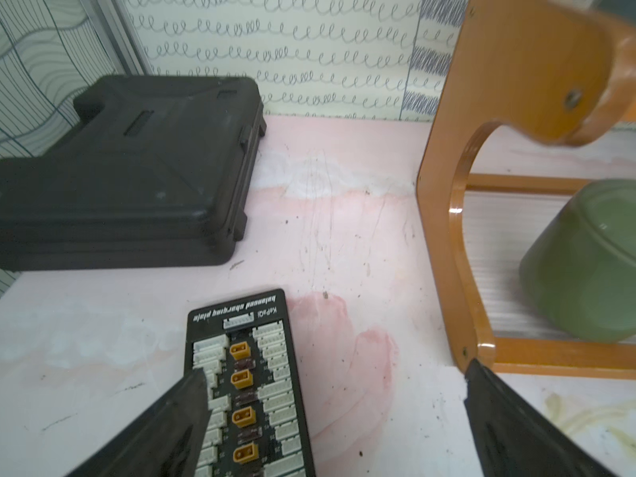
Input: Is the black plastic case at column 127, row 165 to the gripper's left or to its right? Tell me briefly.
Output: My answer: left.
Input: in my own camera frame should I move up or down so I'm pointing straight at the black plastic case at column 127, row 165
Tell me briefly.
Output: Move up in the image.
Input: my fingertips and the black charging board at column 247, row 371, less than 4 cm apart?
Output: no
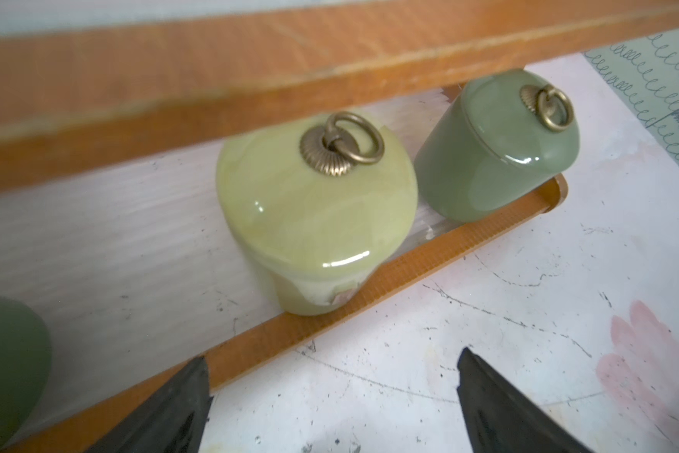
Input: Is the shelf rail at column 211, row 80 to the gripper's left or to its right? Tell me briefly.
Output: My answer: left.
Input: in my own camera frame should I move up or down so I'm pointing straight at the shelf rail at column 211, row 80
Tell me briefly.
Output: Move up in the image.
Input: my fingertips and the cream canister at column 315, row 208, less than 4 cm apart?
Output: no
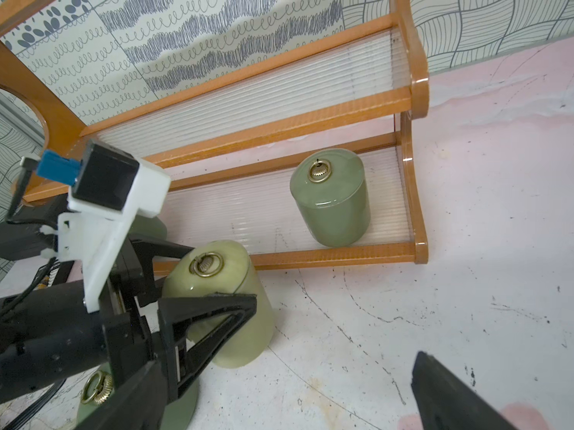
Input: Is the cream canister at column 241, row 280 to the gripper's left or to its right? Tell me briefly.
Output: My answer: left.
